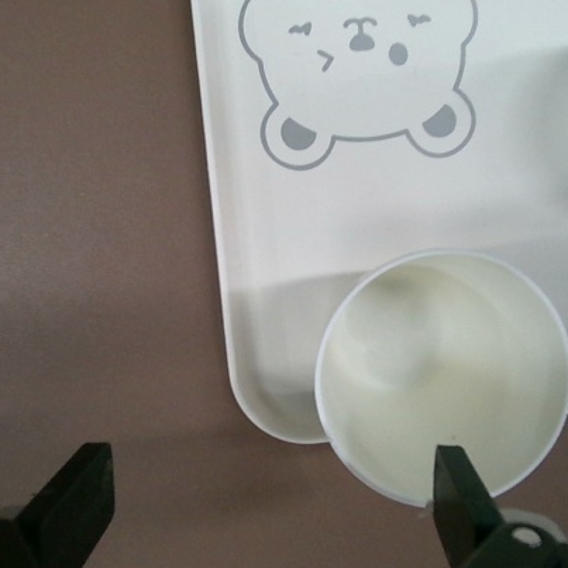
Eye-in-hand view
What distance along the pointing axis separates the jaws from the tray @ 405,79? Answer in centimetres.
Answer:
8.5 centimetres
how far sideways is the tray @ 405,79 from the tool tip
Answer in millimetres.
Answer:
53 millimetres right
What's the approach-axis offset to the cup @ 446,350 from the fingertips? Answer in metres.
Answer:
0.078 metres
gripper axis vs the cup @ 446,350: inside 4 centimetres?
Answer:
no
